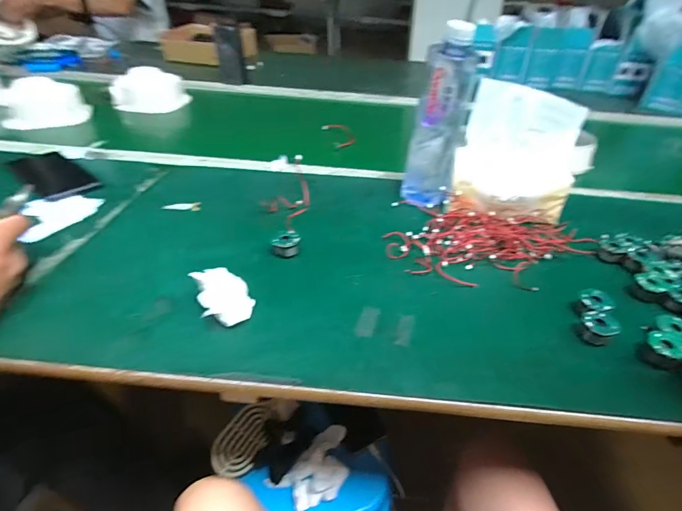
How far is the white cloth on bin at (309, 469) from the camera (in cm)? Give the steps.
Edges: (272, 487), (342, 425)
True size across the view ≈ 13.9 cm
Apparent size = √((342 − 272)² + (487 − 425)²) = 94 px
Focal length ≈ 370 px
Depth = focal length × true size ÷ apparent size = 370 × 13.9 ÷ 94 = 54.7 cm
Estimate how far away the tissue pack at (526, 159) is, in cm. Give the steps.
Edges: (529, 86), (502, 216)
True size across the view ≈ 17.8 cm
Apparent size = √((529 − 502)² + (216 − 86)²) = 133 px
Depth = focal length × true size ÷ apparent size = 370 × 17.8 ÷ 133 = 49.5 cm
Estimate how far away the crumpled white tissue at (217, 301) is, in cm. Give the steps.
Edges: (214, 268), (234, 326)
True size across the view ≈ 6.0 cm
Apparent size = √((234 − 214)² + (326 − 268)²) = 61 px
Depth = focal length × true size ÷ apparent size = 370 × 6.0 ÷ 61 = 36.4 cm
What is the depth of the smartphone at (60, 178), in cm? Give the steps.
Edges: (7, 164), (101, 184)
True size across the view ≈ 14.8 cm
Apparent size = √((101 − 7)² + (184 − 164)²) = 96 px
Depth = focal length × true size ÷ apparent size = 370 × 14.8 ÷ 96 = 57.0 cm
